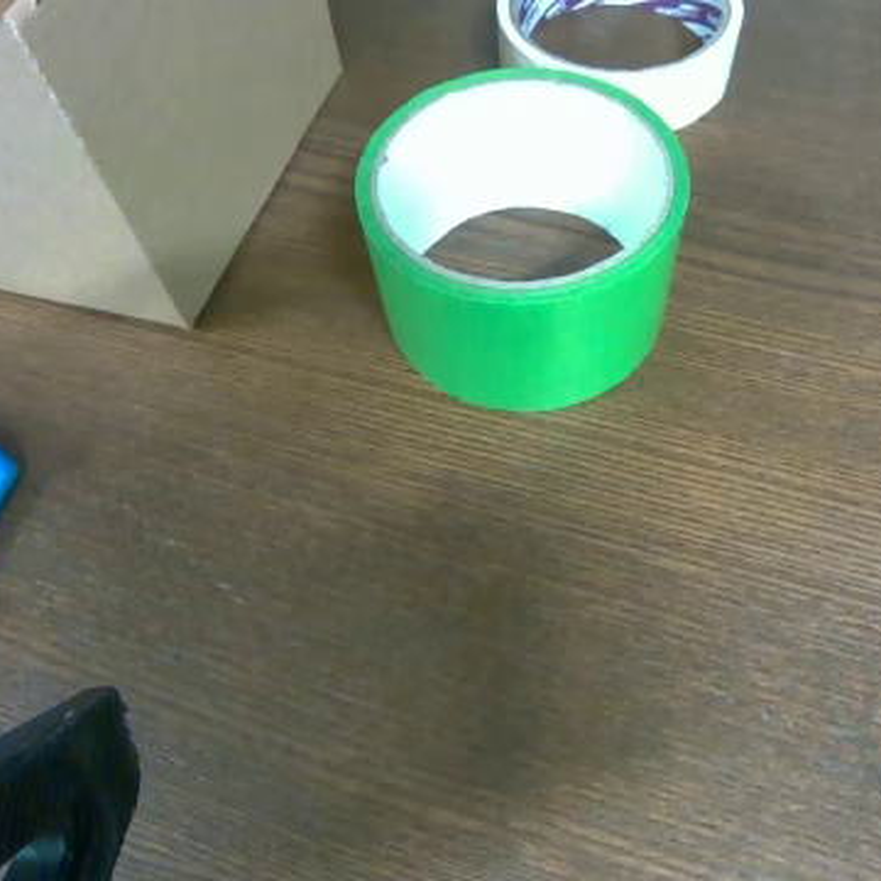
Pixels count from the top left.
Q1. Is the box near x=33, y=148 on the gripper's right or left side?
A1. left

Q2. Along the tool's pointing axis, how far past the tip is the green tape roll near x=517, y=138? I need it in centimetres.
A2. 19.4 cm

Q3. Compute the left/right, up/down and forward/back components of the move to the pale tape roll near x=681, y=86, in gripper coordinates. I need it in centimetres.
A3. right: 5.6 cm, up: 6.8 cm and forward: 23.6 cm

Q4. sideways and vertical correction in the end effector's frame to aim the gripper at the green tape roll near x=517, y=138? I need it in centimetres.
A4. left: 0.2 cm and up: 5.3 cm

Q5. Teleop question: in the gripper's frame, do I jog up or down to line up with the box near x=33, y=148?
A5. up

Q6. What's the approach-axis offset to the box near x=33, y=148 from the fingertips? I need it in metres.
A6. 0.136 m

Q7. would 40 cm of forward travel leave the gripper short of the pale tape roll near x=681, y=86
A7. no

